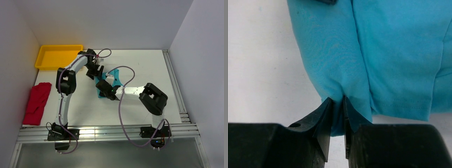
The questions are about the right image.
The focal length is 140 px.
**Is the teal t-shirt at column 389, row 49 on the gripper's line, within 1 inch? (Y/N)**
N

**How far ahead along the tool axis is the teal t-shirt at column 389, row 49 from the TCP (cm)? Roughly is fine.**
4

